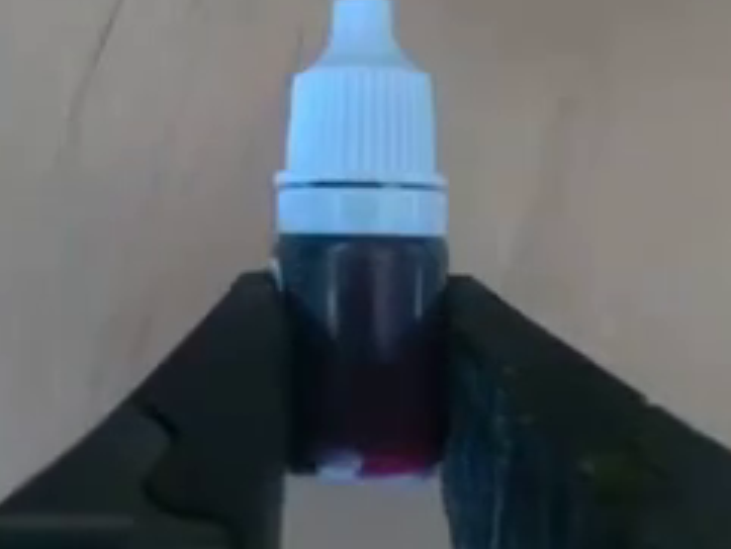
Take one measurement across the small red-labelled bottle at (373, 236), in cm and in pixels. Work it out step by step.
Actual size ≈ 1.7 cm
Endpoints: (277, 236), (444, 236)
Apparent size = 444 - 277 = 167 px
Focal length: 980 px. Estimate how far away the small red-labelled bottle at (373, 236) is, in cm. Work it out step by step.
Distance = focal length * actual size / apparent size = 980 * 1.7 / 167 = 10.0 cm
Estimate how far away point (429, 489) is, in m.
0.117
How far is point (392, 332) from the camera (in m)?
0.095
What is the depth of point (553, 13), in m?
0.124
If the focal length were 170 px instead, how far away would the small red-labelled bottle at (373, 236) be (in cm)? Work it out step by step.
Distance = focal length * actual size / apparent size = 170 * 1.7 / 167 = 1.7 cm
